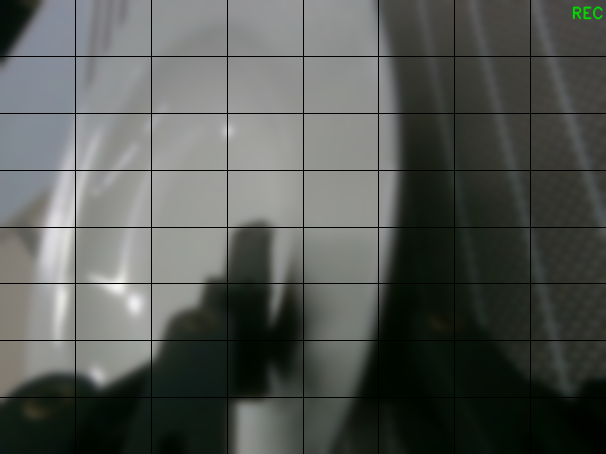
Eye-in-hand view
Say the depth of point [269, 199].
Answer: 138 mm
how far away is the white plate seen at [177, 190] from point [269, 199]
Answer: 69 mm
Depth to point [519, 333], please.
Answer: 101 mm
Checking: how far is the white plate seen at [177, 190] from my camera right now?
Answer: 188 mm
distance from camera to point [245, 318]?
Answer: 77 mm
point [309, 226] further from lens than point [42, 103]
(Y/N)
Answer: N
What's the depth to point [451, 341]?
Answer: 69 mm
